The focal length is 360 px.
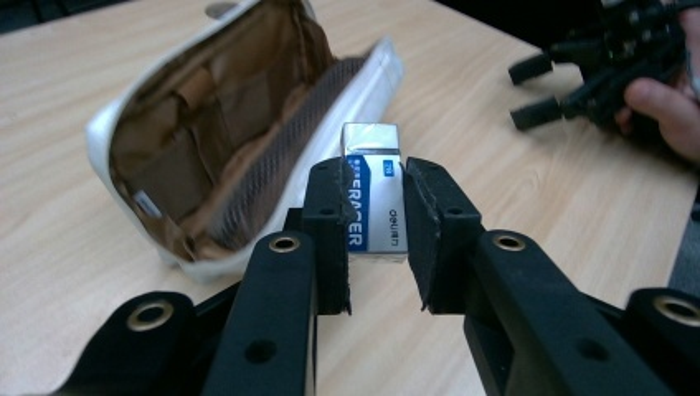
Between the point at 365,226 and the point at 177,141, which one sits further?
the point at 177,141

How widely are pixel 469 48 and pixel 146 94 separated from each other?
0.386 meters

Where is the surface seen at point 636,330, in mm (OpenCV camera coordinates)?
(49, 23, 61)

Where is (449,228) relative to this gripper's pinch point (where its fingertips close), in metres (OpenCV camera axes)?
(0.012, 0.005, -0.033)

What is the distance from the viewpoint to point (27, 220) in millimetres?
234

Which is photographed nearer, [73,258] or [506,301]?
[506,301]

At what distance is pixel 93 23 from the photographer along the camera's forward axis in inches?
15.33

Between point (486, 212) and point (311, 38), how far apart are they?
0.206 meters

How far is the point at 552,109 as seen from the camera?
321mm

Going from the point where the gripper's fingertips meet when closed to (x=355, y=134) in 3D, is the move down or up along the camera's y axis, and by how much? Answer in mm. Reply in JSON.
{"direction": "up", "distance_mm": 25}

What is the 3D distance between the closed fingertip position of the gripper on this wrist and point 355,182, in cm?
1.1

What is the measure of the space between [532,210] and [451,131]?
10.3 centimetres

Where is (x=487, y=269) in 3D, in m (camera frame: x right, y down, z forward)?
(0.027, 0.014, 0.071)

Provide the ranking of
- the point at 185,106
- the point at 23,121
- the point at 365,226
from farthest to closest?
the point at 23,121
the point at 185,106
the point at 365,226

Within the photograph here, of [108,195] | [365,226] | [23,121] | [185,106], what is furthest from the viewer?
[23,121]

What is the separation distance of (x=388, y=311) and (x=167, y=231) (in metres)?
0.136

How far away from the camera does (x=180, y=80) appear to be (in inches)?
7.91

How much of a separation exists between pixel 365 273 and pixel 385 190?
137 mm

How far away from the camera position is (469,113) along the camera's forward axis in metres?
0.361

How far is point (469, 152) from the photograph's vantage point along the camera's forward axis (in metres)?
0.323

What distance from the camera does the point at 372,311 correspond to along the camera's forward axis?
222 mm

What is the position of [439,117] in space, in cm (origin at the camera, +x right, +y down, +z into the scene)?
(8.8, -7.9, 35.0)

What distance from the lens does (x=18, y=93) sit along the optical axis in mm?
308

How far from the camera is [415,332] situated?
21.6 centimetres

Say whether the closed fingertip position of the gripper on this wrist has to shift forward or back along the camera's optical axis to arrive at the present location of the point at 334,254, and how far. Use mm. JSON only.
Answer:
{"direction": "back", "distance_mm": 30}

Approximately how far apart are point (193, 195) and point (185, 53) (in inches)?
3.47
